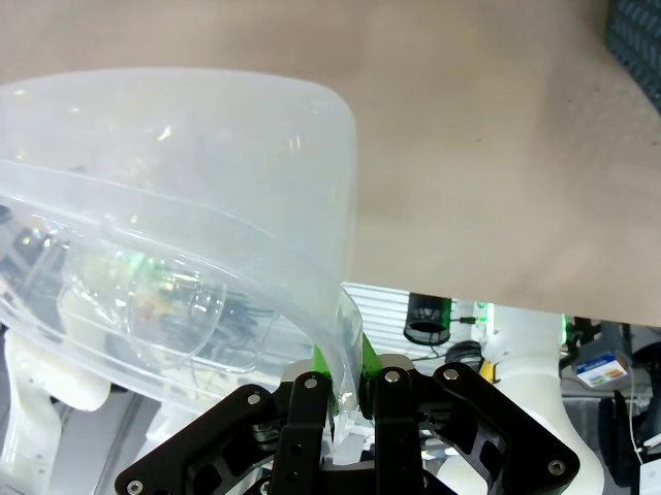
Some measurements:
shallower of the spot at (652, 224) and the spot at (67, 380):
The spot at (652, 224)
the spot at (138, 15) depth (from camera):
9.8 in
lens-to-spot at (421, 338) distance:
24.6 in
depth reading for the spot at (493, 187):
12.2 in
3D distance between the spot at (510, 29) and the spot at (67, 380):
30.0 in
